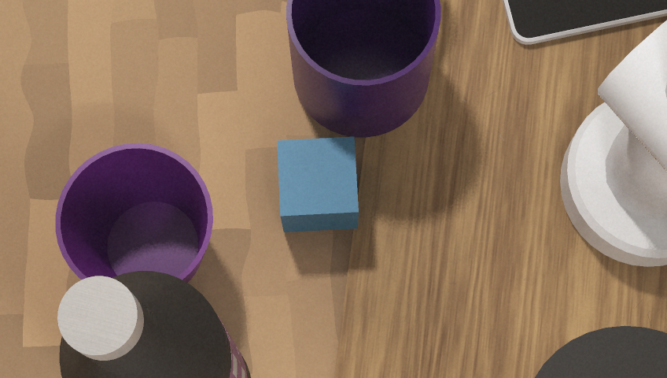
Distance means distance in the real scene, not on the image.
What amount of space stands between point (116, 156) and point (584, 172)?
27.0 cm

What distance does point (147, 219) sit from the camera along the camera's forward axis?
820 mm

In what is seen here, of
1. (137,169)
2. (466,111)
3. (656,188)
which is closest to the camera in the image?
(656,188)

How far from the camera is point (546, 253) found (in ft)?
2.67

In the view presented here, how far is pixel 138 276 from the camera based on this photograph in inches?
24.24

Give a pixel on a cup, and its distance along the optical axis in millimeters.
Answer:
(134, 214), 820 millimeters

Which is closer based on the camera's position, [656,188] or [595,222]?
[656,188]

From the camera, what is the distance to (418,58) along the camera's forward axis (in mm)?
736

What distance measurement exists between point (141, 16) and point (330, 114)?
14.7 centimetres

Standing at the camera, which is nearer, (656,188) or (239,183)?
(656,188)

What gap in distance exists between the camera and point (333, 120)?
0.81 metres

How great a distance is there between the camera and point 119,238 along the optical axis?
0.82 m

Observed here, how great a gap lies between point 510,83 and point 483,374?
7.13 inches

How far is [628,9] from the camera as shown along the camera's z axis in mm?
842

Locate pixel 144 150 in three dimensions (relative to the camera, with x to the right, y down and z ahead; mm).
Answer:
(-106, -21, 756)

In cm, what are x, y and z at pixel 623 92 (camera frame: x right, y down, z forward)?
(14.0, -4.7, 65.2)

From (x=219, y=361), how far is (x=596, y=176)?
284 millimetres

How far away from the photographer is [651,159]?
2.284ft
